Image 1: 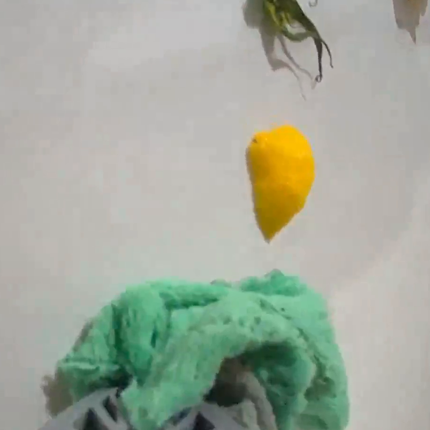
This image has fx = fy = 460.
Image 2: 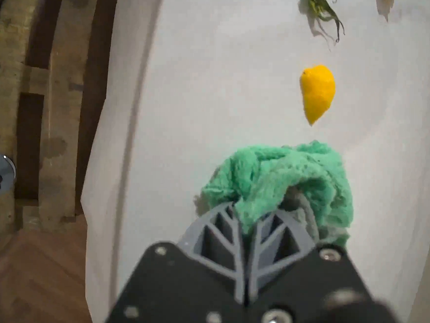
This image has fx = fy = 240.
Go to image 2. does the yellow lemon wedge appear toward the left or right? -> Right
